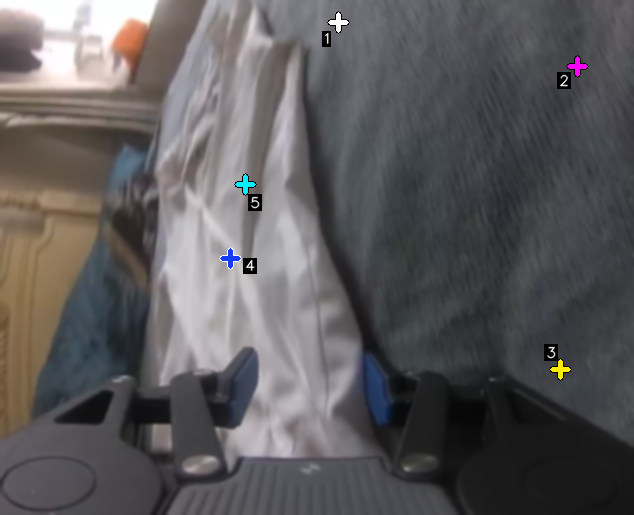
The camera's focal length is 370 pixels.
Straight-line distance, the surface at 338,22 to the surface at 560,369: 19 cm.
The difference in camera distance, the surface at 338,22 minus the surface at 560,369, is 10 cm.
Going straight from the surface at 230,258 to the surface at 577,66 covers 23 cm.
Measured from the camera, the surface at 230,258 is 26 cm away.
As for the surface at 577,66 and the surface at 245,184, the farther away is the surface at 245,184.
